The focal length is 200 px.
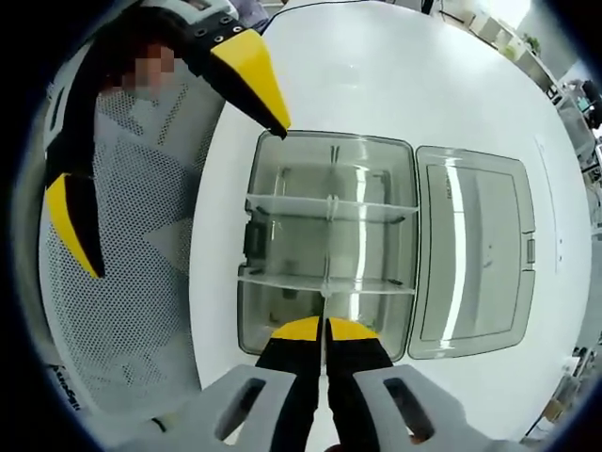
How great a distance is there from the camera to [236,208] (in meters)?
0.176

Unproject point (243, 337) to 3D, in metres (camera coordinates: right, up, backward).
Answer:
(-0.050, -0.074, -0.114)

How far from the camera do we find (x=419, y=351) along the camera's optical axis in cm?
11.1

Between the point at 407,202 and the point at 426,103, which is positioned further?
the point at 426,103

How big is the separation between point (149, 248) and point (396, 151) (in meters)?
0.245

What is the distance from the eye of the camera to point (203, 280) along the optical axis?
0.167 meters

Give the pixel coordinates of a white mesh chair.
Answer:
(132,282)

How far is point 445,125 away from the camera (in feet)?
0.605

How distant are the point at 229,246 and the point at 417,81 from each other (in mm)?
318

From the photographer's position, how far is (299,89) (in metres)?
0.195

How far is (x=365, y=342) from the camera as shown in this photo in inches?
2.95

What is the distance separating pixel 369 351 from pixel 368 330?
17mm

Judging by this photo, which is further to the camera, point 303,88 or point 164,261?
point 303,88

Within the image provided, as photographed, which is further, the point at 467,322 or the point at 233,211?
the point at 233,211

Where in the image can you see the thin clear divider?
(325, 299)

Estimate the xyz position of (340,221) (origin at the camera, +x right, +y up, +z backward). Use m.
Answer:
(0.020, 0.006, -0.169)

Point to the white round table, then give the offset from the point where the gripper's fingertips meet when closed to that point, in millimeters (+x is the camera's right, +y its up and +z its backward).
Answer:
[395,75], offset (98, 267, -70)

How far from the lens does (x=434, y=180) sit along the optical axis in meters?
0.133

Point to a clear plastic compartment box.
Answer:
(282,235)

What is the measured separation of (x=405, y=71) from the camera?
7.85 inches

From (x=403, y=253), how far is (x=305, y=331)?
9.3 cm
